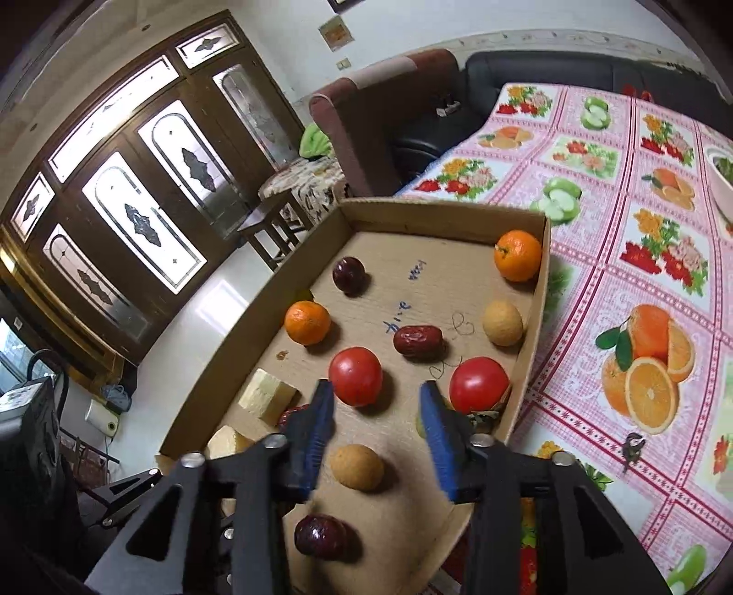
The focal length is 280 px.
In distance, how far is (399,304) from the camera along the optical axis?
0.688 ft

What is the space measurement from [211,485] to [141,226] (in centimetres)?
298.7

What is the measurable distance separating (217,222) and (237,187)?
16.25 inches

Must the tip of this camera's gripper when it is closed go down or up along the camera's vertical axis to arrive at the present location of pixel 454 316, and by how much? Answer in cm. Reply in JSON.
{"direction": "up", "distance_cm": 3.6}

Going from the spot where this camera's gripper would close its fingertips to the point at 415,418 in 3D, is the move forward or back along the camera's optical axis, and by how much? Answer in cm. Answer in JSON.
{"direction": "forward", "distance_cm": 2.4}

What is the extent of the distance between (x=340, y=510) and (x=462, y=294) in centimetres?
16.2

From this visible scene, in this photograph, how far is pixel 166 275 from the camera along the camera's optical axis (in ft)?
7.531

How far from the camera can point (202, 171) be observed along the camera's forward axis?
6.983 feet

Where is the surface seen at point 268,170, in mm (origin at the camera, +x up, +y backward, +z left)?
(1573, -2626, 1143)

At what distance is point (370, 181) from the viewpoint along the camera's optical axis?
1248 millimetres

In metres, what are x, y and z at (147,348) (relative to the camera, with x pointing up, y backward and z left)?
(-0.367, -2.357, 2.499)

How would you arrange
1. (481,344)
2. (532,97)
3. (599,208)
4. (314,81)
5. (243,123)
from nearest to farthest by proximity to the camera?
1. (481,344)
2. (599,208)
3. (532,97)
4. (314,81)
5. (243,123)

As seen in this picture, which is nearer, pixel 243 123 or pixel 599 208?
pixel 599 208

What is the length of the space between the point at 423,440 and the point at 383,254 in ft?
0.545

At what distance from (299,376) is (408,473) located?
10.8 centimetres

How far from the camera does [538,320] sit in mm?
125

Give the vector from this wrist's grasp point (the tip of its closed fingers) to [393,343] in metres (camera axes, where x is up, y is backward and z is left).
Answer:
(0.019, -0.047, -0.011)

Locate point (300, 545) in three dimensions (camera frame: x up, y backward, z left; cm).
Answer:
(-12.0, -10.7, 3.8)

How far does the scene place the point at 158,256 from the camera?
7.100 ft

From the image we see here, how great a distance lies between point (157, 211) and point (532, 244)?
298.2cm

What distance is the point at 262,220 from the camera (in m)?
1.480

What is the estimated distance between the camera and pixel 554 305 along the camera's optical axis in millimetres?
165

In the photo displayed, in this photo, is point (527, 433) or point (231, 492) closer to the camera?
point (231, 492)

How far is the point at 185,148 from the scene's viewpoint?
6.196 feet

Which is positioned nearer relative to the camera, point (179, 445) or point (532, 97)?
point (179, 445)

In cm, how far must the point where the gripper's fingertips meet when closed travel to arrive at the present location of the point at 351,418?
4.9

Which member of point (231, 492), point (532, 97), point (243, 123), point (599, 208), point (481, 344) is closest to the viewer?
point (231, 492)
